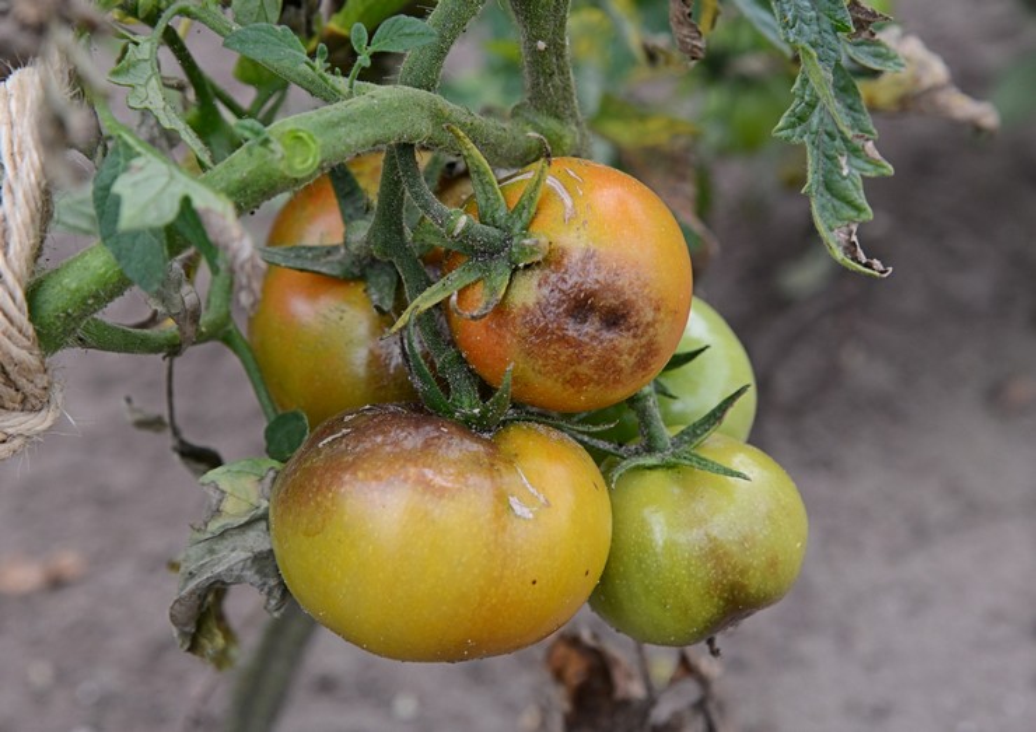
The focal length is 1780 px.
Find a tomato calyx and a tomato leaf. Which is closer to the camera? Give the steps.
Tomato calyx: pixel (475, 235), depth ≈ 36.7 cm
Tomato leaf: pixel (226, 560), depth ≈ 40.4 cm
Comparison: 36.7 < 40.4
Closer: tomato calyx
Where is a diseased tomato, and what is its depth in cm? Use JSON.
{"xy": [438, 532], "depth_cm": 36.7}
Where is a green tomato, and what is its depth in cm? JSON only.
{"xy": [699, 545], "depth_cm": 40.7}
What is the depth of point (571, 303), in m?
0.37
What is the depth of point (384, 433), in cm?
37.9
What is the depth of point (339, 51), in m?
0.48
